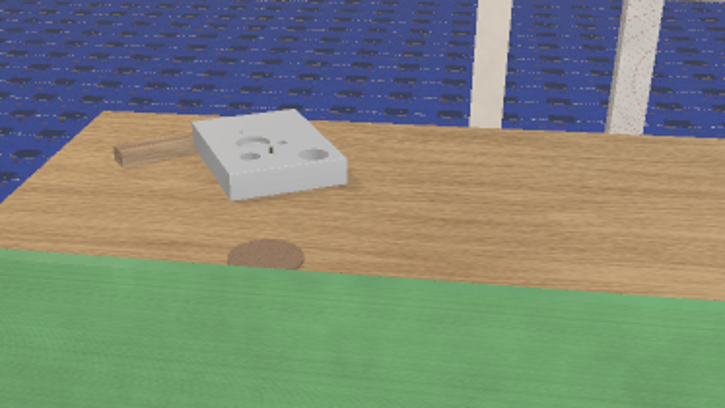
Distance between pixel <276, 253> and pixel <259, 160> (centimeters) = 21
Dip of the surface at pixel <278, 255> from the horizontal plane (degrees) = 0
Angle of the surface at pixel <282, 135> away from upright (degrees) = 90
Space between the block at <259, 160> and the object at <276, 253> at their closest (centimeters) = 13
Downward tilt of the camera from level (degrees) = 24
